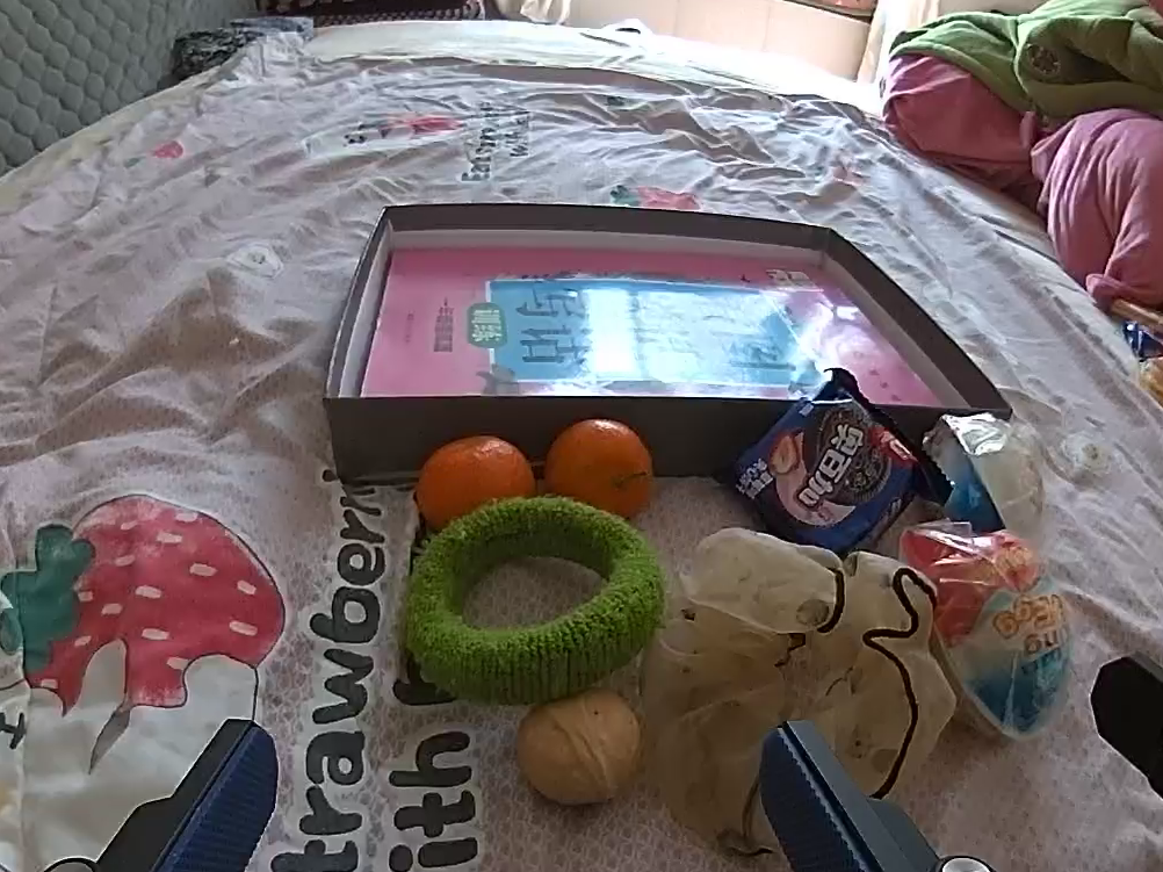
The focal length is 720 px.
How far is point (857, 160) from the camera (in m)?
0.668
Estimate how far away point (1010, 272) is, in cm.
48.3
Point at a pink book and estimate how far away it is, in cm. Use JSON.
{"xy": [445, 322], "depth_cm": 35.8}
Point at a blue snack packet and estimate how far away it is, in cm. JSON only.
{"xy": [833, 473], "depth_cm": 23.8}
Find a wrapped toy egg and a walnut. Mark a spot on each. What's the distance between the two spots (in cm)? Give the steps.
Wrapped toy egg: at (1008, 658), depth ≈ 17.7 cm
Walnut: at (578, 746), depth ≈ 17.6 cm
Difference in the image plane ≈ 13.2 cm
Depth difference = 17.7 − 17.6 = 0.1 cm
Distance = √(difference in the image plane² + depth difference²) = √(13.2² + 0.1²) = 13.2 cm
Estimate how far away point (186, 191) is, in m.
0.481
